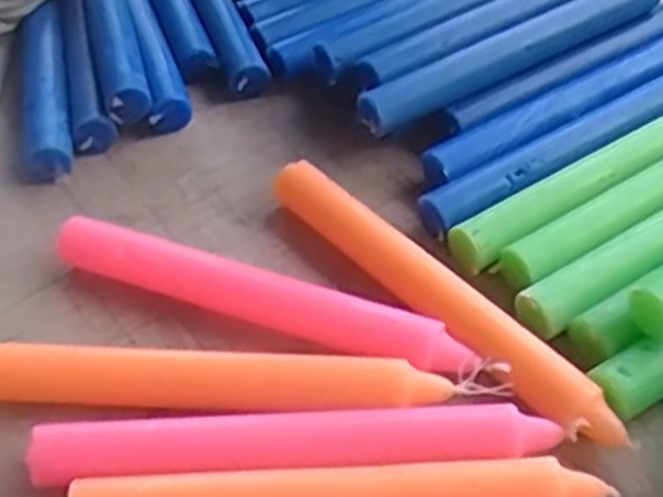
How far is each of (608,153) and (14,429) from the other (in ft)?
0.822

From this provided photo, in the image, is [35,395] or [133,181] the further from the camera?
[133,181]

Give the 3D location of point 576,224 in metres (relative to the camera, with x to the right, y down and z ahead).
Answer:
(0.093, -0.009, 0.347)

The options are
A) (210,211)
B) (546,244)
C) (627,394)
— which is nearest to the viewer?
(627,394)

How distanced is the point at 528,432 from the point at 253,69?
0.693 feet

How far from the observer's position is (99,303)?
1.115 ft

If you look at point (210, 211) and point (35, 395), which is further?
point (210, 211)

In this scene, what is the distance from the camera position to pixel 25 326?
0.337 meters

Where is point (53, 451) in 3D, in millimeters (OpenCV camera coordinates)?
(-87, 63, 282)

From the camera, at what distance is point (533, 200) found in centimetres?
35.5

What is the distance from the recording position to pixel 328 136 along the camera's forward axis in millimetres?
401

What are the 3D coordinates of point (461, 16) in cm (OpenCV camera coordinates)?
(5.8, -10.4, 40.9)

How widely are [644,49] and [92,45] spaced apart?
0.252 meters

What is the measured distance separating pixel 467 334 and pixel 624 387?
5.3cm

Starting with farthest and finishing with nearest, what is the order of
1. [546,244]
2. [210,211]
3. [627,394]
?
[210,211] → [546,244] → [627,394]

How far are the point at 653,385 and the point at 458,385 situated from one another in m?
0.063

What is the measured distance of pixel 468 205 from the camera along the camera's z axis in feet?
1.166

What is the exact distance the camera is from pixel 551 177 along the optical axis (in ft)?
1.193

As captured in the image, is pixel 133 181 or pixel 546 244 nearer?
pixel 546 244

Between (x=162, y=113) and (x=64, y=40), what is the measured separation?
71 mm

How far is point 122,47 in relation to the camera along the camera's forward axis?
1.330 feet

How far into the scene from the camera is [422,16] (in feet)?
1.353

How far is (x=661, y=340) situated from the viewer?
0.301 m
